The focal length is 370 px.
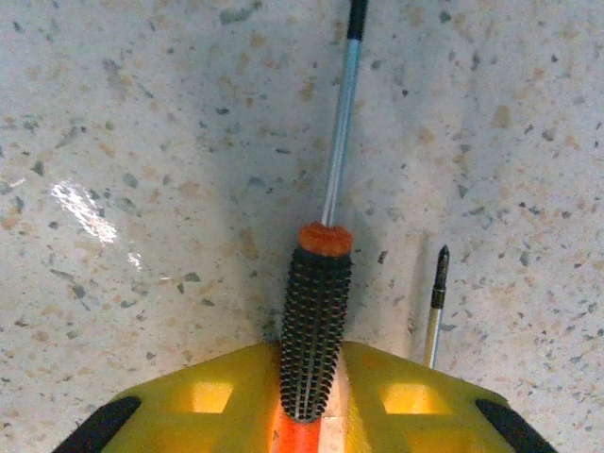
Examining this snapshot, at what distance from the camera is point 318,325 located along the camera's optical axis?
0.245ft

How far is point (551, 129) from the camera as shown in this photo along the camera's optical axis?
0.263 ft

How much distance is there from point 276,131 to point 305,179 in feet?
0.038

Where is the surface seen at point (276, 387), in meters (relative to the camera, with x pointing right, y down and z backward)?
(-0.005, 0.034, -0.077)

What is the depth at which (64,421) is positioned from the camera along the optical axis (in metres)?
0.091

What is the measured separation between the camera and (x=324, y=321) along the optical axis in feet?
0.244

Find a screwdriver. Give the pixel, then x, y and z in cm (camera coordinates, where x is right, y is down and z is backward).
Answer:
[316,321], at (0.3, 1.9, -7.4)

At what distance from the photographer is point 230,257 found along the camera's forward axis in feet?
0.266

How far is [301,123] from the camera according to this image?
73 mm

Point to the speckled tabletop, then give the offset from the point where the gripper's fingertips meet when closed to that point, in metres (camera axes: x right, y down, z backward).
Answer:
[142,142], offset (-0.032, -0.051, 0.022)

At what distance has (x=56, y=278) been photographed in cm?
7.8

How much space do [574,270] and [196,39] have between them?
0.341ft

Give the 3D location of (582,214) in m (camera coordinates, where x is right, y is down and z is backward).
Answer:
(0.068, -0.003, -0.088)

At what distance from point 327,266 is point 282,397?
0.035 meters

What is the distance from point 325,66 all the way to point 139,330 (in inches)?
2.78

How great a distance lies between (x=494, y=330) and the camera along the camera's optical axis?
0.097 m
